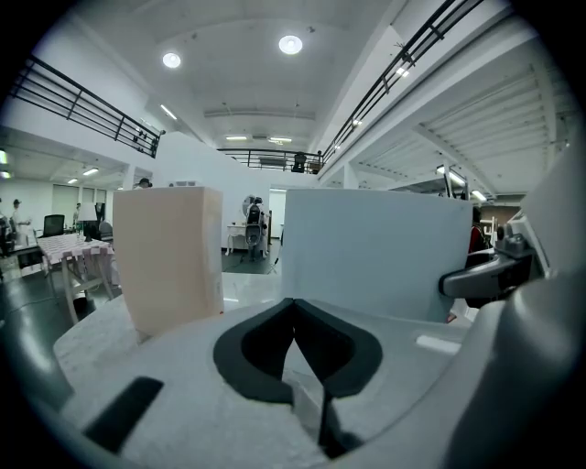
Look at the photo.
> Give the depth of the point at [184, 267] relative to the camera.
18.1 cm
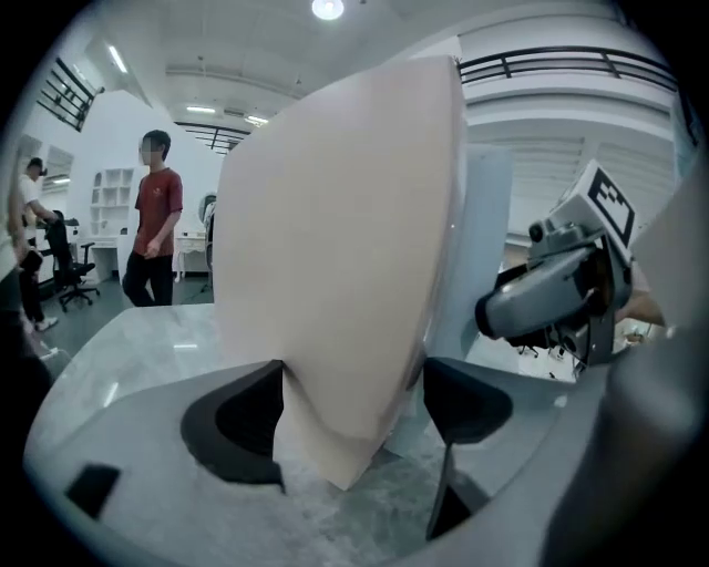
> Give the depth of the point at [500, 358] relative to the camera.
37.8 cm
